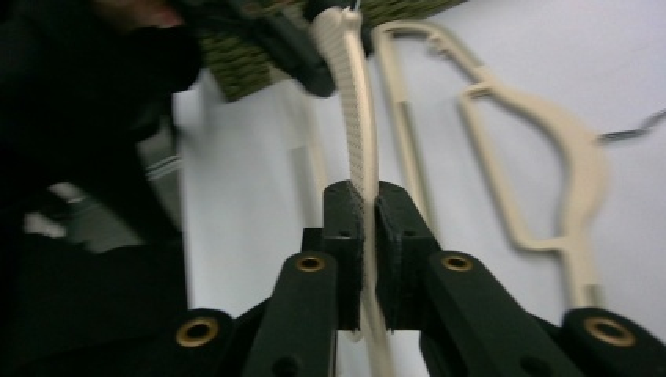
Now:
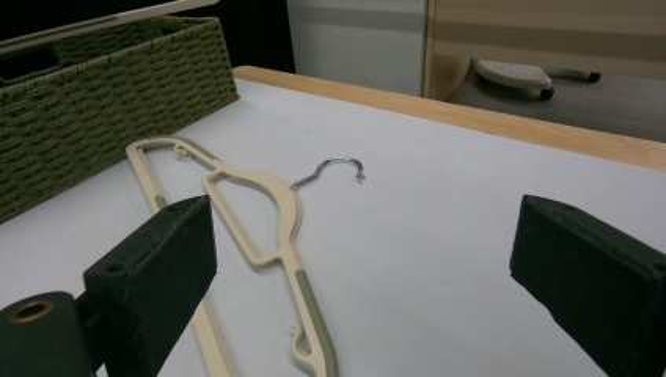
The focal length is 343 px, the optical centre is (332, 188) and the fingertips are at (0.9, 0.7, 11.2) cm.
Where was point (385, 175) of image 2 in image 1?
out of view
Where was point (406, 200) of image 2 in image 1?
out of view
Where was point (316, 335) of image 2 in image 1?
out of view
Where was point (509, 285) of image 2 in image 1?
out of view
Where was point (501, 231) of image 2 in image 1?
out of view
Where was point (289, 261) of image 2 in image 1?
[576, 262]
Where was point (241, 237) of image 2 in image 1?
[504, 198]
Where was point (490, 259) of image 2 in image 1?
out of view
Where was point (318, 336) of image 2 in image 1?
out of view
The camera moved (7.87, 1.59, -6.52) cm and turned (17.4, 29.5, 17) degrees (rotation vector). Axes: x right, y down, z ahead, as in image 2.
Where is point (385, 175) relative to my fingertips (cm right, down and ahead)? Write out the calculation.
In image 1: out of view, so can't triangulate
Depth ≈ 35.9 cm
Right of the camera = (x − centre x) × depth / focal length = (385 − 332) × 35.9 / 343 = 5.5 cm
Down from the camera = (y − centre y) × depth / focal length = (175 − 188) × 35.9 / 343 = -1.4 cm
From the fingertips = (right, down, depth) − fingertips = (5.5, -1.4, 35.9) − (0.9, 0.7, 11.2) = (4.6, -2.1, 24.7) cm
If I closed now, would that point be between the fingertips? no
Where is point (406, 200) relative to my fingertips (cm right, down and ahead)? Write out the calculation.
In image 1: out of view, so can't triangulate
Depth ≈ 32.6 cm
Right of the camera = (x − centre x) × depth / focal length = (406 − 332) × 32.6 / 343 = 7.0 cm
Down from the camera = (y − centre y) × depth / focal length = (200 − 188) × 32.6 / 343 = 1.1 cm
From the fingertips = (right, down, depth) − fingertips = (7.0, 1.1, 32.6) − (0.9, 0.7, 11.2) = (6.1, 0.4, 21.4) cm
If I closed now, would that point be between the fingertips? no
